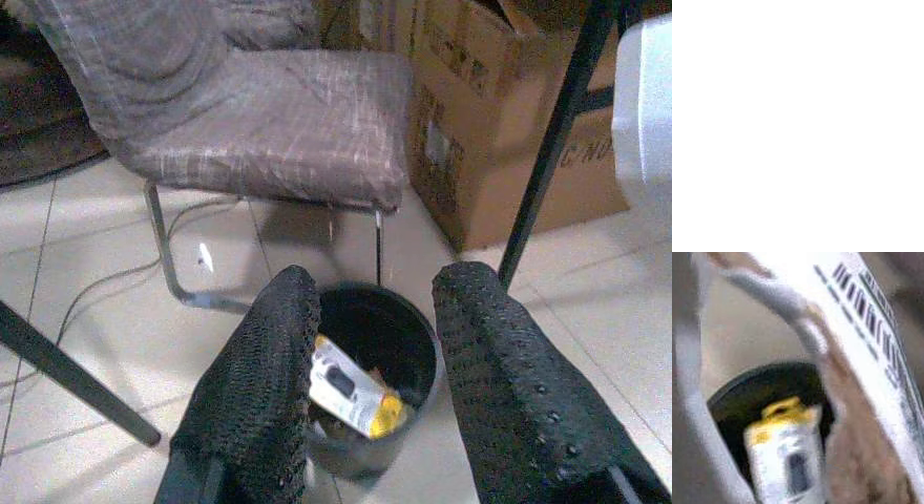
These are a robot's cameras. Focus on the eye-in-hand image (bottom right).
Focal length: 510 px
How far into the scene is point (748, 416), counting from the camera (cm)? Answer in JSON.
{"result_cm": 68.1}
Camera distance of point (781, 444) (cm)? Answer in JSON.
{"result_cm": 69.8}
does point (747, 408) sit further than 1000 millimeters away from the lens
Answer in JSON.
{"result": false}
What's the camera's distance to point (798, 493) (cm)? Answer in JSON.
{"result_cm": 68.7}
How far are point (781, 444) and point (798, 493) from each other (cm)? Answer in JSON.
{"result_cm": 6.9}
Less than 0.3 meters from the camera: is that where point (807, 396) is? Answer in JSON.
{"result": false}
